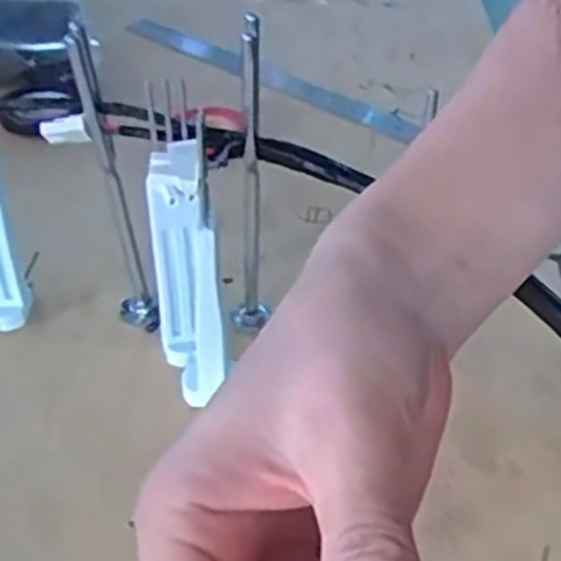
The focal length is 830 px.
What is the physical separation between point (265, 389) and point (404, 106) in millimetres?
492

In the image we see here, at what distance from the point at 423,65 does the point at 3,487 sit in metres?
0.52

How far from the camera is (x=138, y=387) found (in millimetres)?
415

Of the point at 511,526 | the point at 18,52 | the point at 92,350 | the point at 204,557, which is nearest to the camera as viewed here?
the point at 204,557

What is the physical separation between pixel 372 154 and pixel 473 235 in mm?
360

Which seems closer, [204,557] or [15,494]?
[204,557]

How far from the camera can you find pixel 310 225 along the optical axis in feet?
1.74

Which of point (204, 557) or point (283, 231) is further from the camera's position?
point (283, 231)

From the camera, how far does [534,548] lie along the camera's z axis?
0.33 metres

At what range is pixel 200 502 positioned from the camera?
18.9cm

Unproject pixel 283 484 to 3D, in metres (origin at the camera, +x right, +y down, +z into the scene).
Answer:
(0.001, 0.048, 0.192)

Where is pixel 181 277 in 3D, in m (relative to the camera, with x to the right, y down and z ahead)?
(-0.046, -0.001, 0.393)

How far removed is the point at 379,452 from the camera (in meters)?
0.18

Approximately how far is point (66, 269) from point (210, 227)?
0.17m

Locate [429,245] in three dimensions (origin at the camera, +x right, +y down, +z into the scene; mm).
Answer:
(44, -10, 247)

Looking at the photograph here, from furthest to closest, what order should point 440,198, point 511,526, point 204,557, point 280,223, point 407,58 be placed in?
point 407,58 > point 280,223 > point 511,526 > point 440,198 > point 204,557

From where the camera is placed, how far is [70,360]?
427 millimetres

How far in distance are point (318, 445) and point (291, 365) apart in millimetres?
24

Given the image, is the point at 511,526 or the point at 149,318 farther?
the point at 149,318

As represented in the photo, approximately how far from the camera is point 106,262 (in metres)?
0.47

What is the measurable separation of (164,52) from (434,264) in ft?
1.95

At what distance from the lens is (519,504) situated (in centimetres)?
34.8

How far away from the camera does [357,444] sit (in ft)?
0.59
